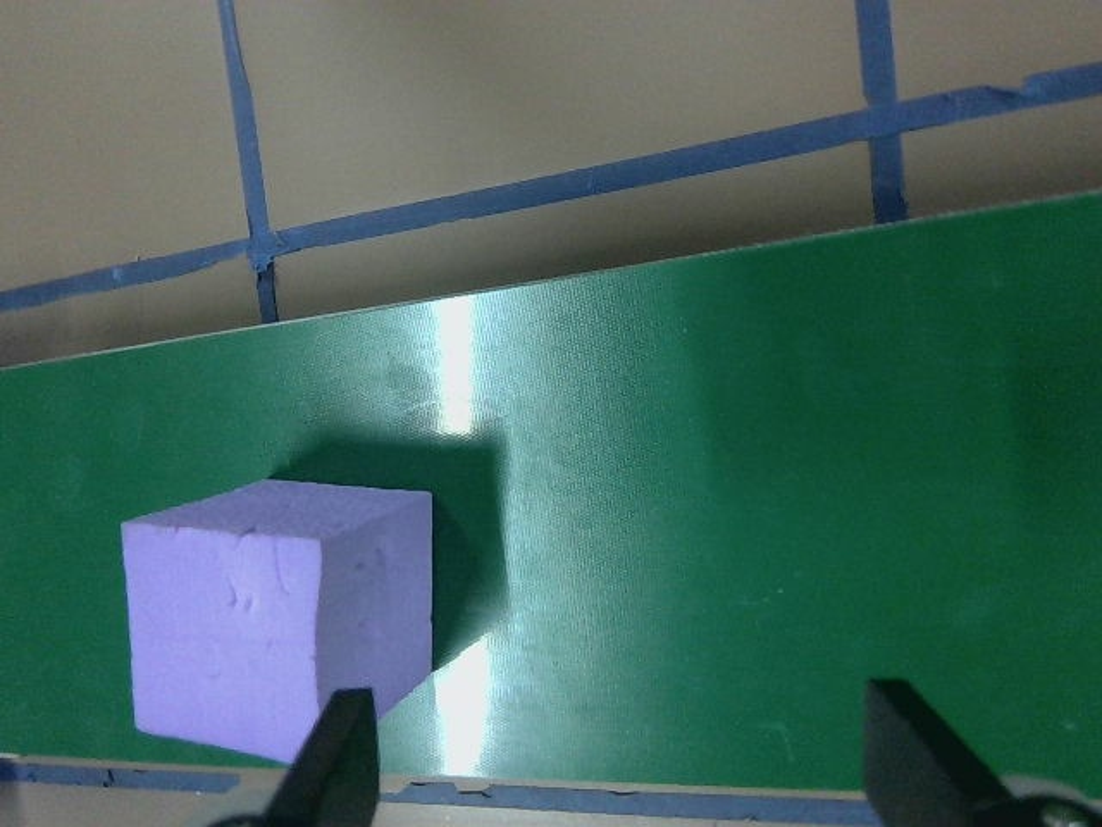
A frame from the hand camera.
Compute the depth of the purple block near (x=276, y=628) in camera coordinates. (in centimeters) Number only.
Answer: 20.4
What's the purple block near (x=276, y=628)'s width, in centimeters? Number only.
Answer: 8.4
